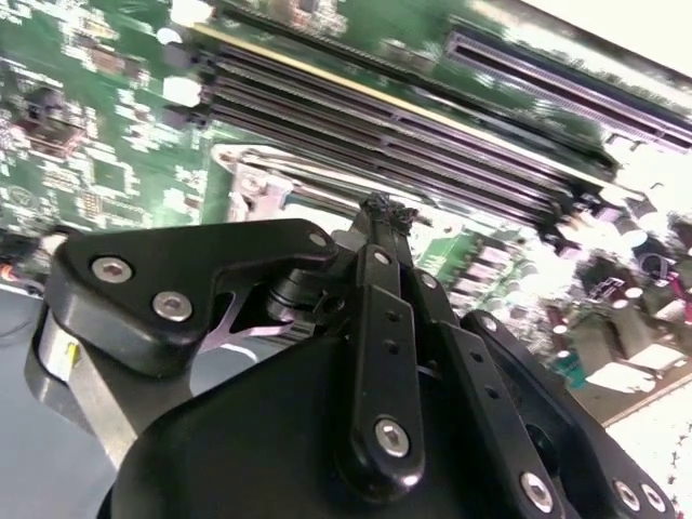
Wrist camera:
Query: Give the depth of the spot at pixel (407,241) relative to the camera.
Result: It's roughly 0.146 m from the lens.
Query: how far between the spot at pixel (399,203) and the spot at pixel (433,207)
Result: Somewhere around 0.014 m.
Query: What distance is the spot at pixel (571,239) from the camera at?
Result: The depth is 0.160 m.
Query: Which is closest to the camera between the spot at pixel (433,207) and the spot at pixel (279,418)?
Result: The spot at pixel (279,418) is closest.
Query: Tell me the distance from the viewpoint to the spot at pixel (87,483).
Result: It's about 0.181 m away.
Query: What distance is the spot at pixel (514,172) from the camera at?
Result: 0.159 m from the camera.
